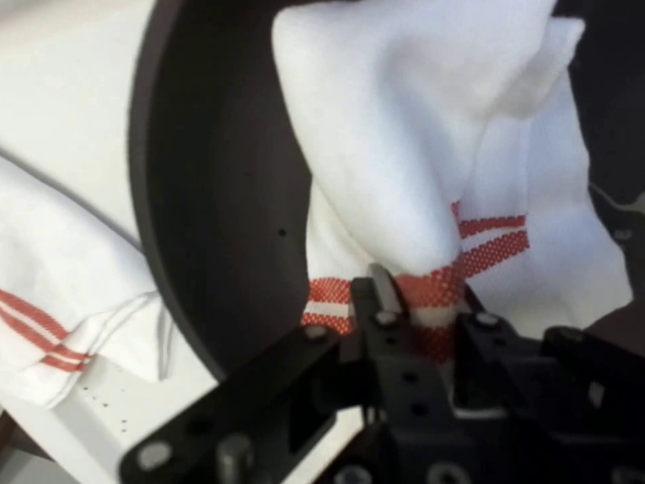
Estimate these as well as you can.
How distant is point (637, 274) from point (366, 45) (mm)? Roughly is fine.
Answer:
156 mm
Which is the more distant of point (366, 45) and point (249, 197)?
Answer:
point (249, 197)
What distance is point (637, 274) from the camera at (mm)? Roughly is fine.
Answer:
203 mm
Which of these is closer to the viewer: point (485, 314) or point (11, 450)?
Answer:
point (485, 314)
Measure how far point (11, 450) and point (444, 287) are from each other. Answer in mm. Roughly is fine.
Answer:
1311 mm
